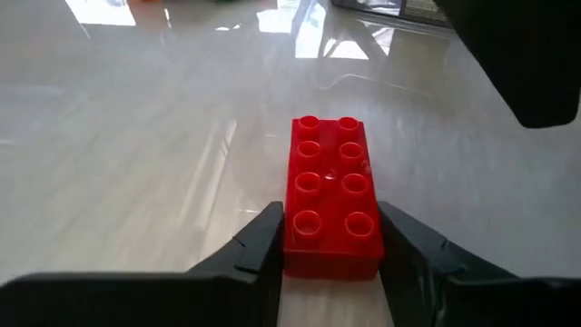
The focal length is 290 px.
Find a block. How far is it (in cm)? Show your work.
Location: (333, 242)
Edge pixels: (286, 197), (375, 199)
Size in the image = sqrt((375 - 286)^2 + (199 - 197)^2) = 89 px
Actual size: about 2.9 cm
Distance = focal length * actual size / size in the image = 290 * 2.9 / 89 = 9.4 cm
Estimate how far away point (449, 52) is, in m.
0.21
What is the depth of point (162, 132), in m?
0.15
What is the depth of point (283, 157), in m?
0.14
